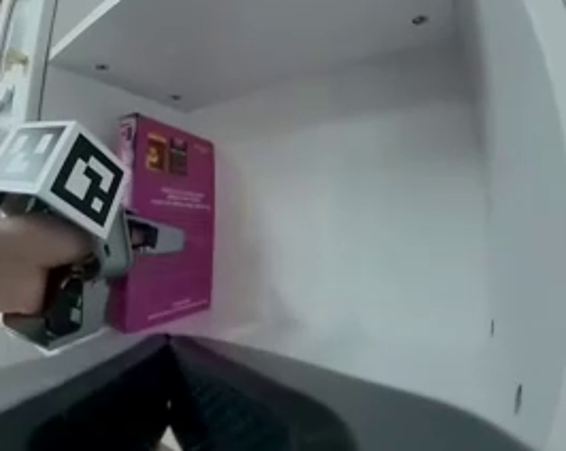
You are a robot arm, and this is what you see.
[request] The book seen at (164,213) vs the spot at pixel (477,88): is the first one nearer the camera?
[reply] No.
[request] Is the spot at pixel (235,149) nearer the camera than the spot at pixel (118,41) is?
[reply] No.
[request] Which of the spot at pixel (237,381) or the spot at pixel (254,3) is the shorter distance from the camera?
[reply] The spot at pixel (237,381).
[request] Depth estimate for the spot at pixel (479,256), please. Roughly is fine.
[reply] 310 millimeters.
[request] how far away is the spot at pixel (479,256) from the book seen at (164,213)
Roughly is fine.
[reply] 335 millimeters.
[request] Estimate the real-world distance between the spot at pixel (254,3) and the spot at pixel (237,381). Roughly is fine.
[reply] 273 millimeters.
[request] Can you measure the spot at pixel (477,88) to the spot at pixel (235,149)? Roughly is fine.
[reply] 293 millimeters.
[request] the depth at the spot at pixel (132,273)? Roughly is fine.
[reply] 319 millimeters.
